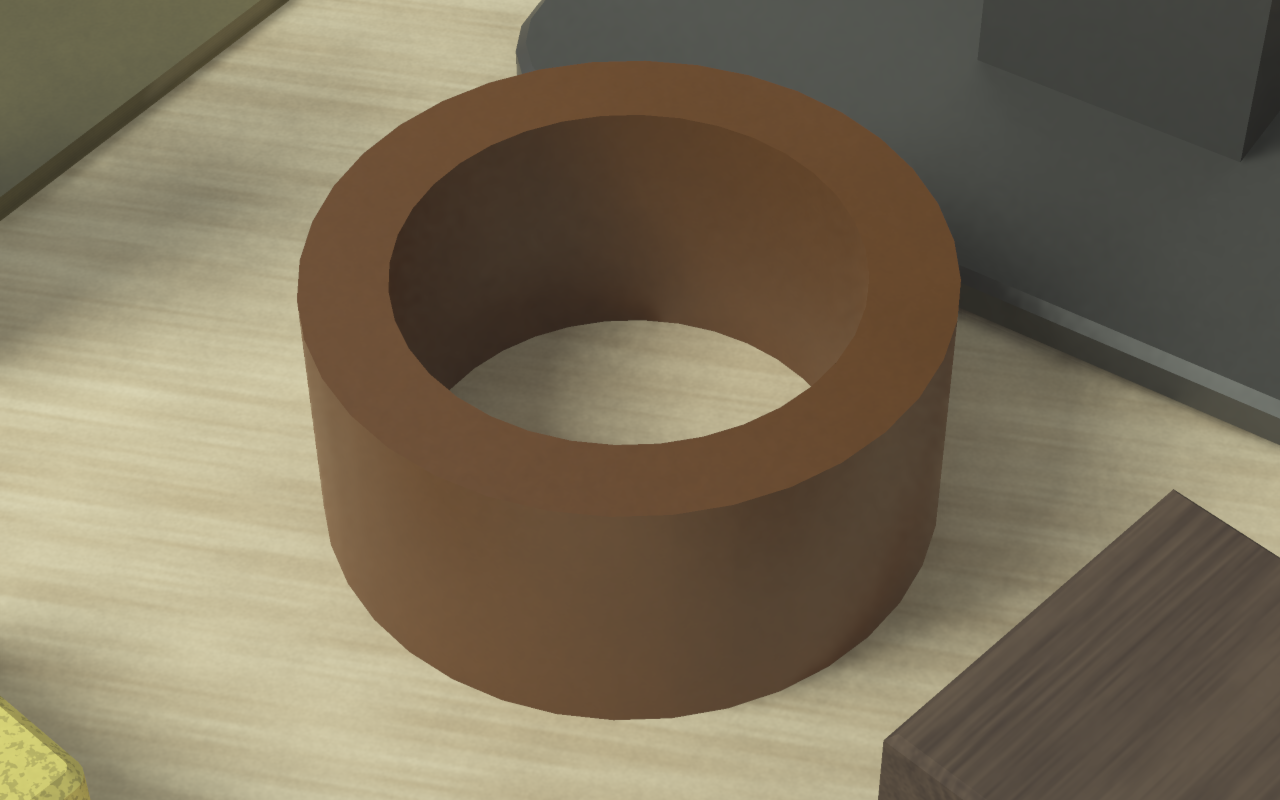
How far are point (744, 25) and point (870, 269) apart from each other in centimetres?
11.7

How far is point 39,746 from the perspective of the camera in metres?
0.393

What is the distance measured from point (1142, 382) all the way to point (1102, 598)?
116mm

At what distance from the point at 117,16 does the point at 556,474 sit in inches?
7.59

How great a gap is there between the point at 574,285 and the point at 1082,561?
0.102 m

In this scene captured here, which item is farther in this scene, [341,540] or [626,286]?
[626,286]

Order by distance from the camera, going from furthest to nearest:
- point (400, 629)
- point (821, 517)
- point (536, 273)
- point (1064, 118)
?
point (1064, 118) → point (536, 273) → point (400, 629) → point (821, 517)

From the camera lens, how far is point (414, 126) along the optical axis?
0.466 meters

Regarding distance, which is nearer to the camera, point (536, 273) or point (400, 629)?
point (400, 629)

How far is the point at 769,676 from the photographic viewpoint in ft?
1.441

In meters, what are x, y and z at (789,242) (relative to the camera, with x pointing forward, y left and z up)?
(0.473, -0.025, 0.027)

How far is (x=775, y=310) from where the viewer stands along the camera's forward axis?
0.487 meters

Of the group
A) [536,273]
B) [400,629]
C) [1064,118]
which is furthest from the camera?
[1064,118]

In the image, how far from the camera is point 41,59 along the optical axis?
1.794 feet

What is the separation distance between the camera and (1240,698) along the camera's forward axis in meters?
0.364

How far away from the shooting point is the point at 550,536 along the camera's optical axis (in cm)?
41.0

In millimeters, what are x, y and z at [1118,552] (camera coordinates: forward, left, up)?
(382, -65, -21)

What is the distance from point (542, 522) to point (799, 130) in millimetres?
94

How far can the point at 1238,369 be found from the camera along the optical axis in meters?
0.478

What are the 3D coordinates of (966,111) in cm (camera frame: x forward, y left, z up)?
(52.6, -6.2, 5.4)

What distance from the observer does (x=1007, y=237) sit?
501mm

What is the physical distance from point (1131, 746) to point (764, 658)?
8.8cm
